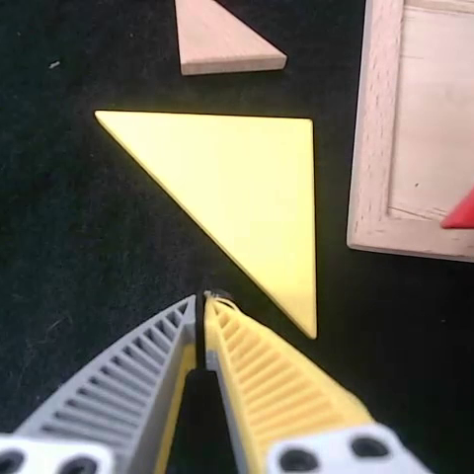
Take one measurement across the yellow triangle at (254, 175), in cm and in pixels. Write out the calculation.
Actual size: about 4.9 cm
Edge pixels: (201, 228), (311, 121)
Apparent size = sqrt((311 - 201)^2 + (228 - 121)^2) = 153 px
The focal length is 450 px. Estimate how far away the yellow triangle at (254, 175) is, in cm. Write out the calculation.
Depth = focal length * actual size / apparent size = 450 * 4.9 / 153 = 14.4 cm
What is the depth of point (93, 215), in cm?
14.0
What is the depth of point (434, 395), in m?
0.136
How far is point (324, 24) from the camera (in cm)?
14.9
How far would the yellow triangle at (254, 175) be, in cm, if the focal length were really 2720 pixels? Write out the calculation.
Depth = focal length * actual size / apparent size = 2720 * 4.9 / 153 = 87.1 cm
